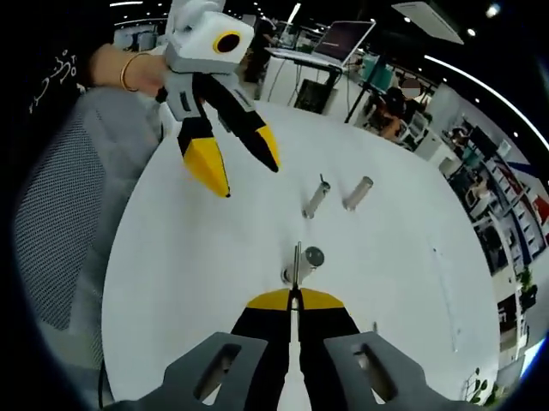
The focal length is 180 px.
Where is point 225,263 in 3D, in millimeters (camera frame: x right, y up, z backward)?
(-67, -60, -186)

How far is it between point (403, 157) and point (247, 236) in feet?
2.131

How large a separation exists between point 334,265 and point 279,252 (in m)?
0.075

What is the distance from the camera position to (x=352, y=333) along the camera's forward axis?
0.056 m

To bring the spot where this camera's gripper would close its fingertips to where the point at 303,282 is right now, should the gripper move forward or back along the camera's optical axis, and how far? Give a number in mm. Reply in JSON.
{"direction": "forward", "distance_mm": 72}

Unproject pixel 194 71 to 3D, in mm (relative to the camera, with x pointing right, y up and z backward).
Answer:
(-84, 126, -115)

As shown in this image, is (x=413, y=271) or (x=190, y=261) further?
(x=413, y=271)

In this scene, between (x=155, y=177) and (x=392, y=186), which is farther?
(x=392, y=186)

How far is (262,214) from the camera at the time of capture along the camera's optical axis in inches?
9.38

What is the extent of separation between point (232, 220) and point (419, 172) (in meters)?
0.678

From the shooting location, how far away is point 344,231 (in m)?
0.262

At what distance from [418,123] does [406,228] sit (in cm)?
366.4

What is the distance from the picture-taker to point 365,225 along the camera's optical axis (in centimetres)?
28.3

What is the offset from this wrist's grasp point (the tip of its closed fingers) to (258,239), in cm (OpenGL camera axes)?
(-3.7, 2.5, -9.0)

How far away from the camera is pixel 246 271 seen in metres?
0.187

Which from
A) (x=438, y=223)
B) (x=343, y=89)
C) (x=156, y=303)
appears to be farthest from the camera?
(x=343, y=89)

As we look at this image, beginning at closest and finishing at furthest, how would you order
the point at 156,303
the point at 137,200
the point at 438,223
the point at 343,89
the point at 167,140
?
the point at 156,303 < the point at 137,200 < the point at 167,140 < the point at 438,223 < the point at 343,89

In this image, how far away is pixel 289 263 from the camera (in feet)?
0.682

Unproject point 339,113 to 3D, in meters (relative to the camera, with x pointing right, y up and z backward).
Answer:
(0.633, 1.141, -1.892)

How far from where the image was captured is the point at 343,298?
0.197 meters

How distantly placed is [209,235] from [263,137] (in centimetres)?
12.8

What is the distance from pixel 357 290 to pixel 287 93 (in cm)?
205.0

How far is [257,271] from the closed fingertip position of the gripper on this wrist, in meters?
0.075

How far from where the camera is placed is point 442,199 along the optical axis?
1.645 feet

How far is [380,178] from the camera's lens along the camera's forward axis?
0.396 meters

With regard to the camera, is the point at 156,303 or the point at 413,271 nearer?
the point at 156,303

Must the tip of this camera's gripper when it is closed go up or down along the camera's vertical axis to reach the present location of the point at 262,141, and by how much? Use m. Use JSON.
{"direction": "up", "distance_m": 0.119}
